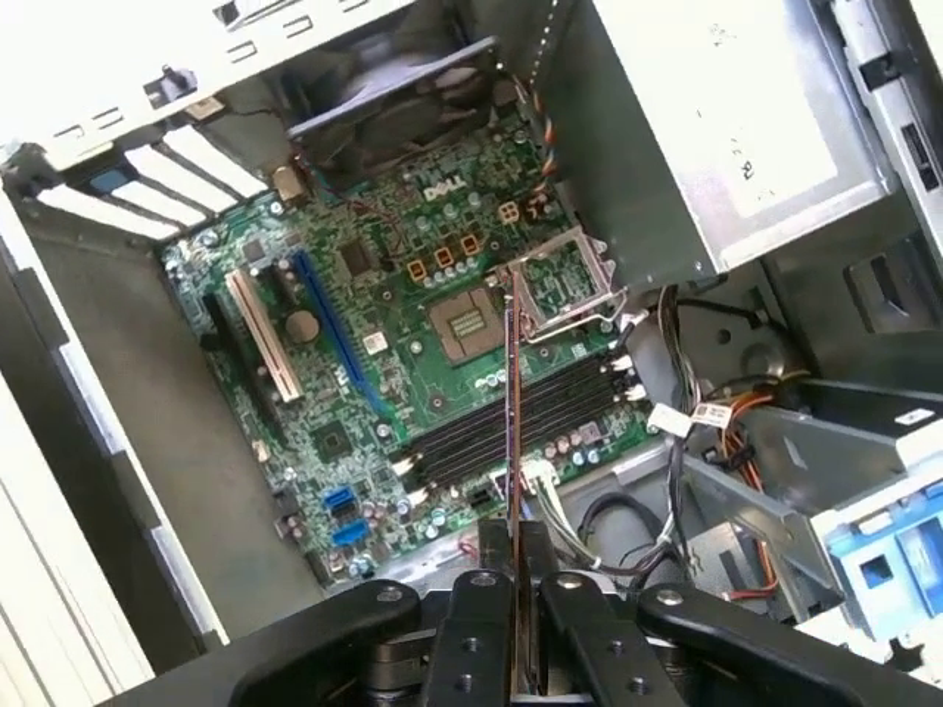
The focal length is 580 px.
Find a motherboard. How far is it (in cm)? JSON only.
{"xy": [345, 312], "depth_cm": 36.8}
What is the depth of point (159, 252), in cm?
36.2
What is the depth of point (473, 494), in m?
0.363
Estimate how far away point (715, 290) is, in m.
0.384
